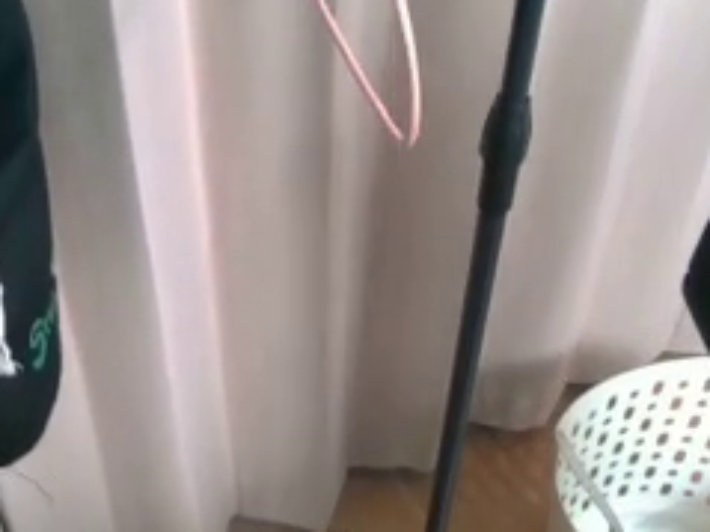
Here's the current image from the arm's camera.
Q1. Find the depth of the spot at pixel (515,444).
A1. It's roughly 1.540 m from the lens.

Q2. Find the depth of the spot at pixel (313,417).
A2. It's roughly 1.204 m from the lens.

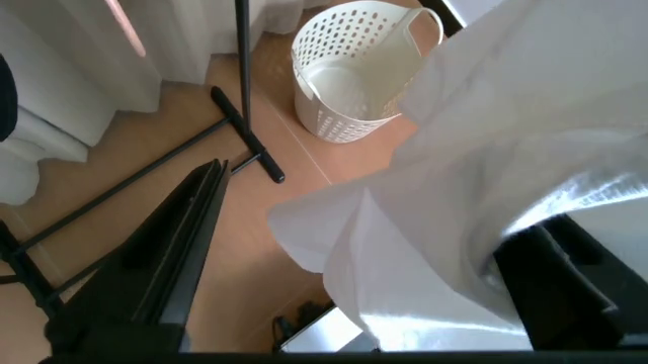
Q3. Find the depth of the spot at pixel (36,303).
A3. It's roughly 0.896 m from the lens.

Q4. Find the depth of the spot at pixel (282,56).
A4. It's roughly 1.234 m from the lens.

